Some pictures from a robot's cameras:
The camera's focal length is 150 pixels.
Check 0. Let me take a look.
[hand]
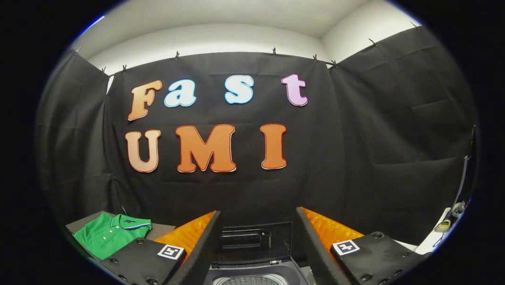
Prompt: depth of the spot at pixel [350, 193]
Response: About 0.911 meters from the camera.

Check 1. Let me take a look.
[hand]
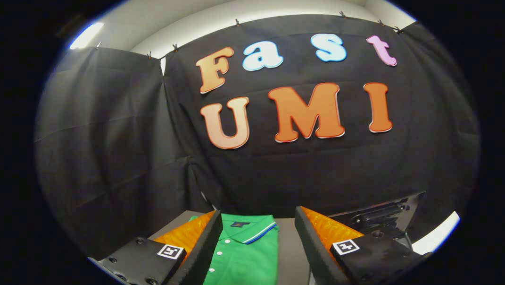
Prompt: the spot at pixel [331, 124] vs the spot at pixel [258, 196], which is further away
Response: Looks like the spot at pixel [258, 196].

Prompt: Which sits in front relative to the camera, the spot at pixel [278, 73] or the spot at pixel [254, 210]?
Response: The closer one is the spot at pixel [278, 73].

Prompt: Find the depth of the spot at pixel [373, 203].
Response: That's 0.673 meters.

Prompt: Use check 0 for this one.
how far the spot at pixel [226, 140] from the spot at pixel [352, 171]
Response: Just about 0.939 meters.

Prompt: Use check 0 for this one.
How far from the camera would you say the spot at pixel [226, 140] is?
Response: 0.941 meters, roughly.

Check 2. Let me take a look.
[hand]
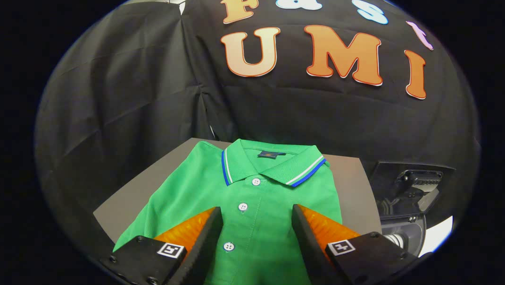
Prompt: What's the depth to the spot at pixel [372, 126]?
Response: Approximately 0.602 meters.

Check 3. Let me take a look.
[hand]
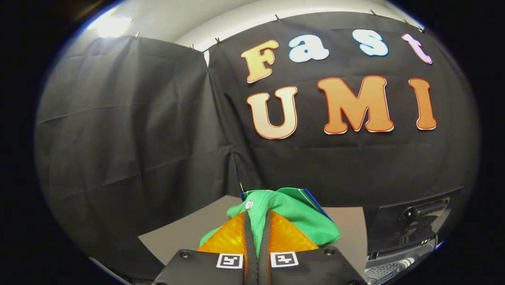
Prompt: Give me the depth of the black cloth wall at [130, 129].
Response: Maybe 0.520 meters.

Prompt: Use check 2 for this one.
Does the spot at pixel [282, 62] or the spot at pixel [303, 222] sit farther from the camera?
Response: The farther one is the spot at pixel [282, 62].

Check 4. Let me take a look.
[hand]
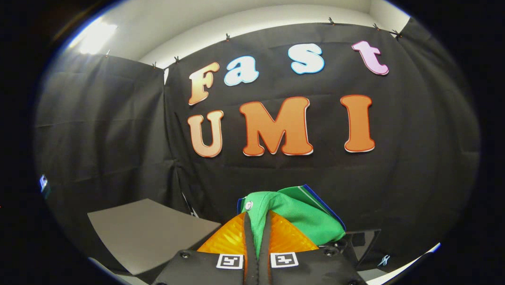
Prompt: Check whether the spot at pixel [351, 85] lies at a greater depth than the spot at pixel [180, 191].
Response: no

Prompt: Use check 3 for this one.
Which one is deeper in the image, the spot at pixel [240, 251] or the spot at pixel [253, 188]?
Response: That's the spot at pixel [253, 188].

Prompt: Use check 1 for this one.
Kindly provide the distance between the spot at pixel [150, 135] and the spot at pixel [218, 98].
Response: About 0.495 meters apart.

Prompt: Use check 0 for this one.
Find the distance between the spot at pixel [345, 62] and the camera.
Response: It's about 1.000 meters away.

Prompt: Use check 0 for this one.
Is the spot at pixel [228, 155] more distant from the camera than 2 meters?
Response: no

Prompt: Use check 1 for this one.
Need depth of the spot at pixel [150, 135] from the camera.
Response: That's 0.773 meters.

